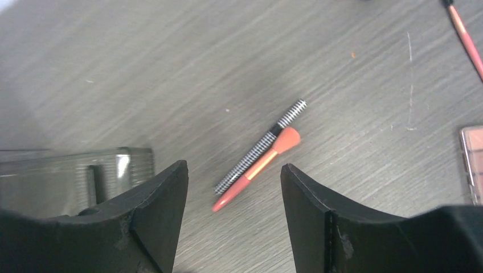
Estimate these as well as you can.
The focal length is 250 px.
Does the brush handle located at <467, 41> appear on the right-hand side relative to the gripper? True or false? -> true
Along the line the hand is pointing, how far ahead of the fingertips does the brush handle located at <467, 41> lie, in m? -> ~0.137 m
